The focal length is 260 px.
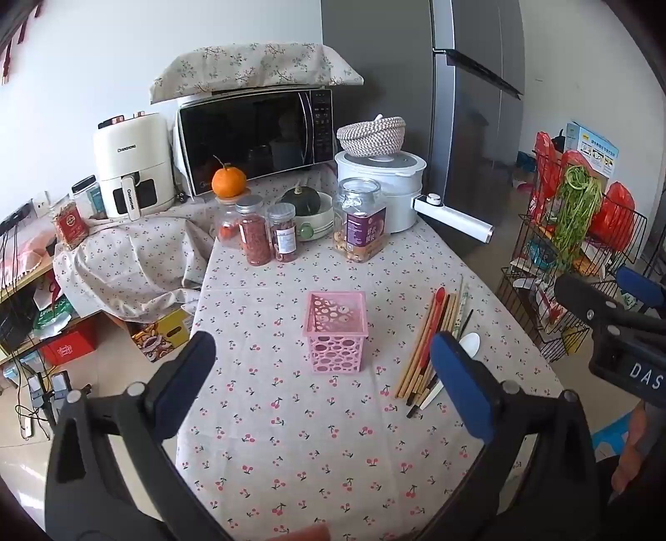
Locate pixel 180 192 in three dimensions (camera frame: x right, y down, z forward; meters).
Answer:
(-0.419, -0.206, 0.662)

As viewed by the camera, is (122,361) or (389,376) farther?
(122,361)

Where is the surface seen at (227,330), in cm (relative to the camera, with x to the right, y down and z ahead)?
(-16.3, 11.9, 41.2)

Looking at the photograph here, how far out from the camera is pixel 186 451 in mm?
230

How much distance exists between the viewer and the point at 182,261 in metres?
0.66

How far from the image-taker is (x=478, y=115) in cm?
60.8

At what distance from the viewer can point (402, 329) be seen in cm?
40.2

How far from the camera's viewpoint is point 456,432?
24.2 cm

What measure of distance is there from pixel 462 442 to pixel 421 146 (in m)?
0.74

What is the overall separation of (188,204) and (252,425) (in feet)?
1.94

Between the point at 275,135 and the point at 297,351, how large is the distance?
1.842 ft

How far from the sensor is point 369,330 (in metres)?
0.41

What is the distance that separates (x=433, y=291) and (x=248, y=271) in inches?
15.26

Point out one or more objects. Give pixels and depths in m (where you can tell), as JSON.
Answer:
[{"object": "air fryer", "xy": [133, 166], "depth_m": 0.497}, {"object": "bowl", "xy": [320, 224], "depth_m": 0.590}, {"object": "microwave", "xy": [258, 137], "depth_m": 0.620}, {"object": "pink perforated square holder", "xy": [337, 328]}, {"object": "long handle", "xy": [458, 220], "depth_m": 0.503}]

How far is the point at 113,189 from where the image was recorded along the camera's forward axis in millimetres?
495

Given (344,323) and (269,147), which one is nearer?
(344,323)

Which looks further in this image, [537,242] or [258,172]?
[258,172]

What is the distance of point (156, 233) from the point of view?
578 millimetres
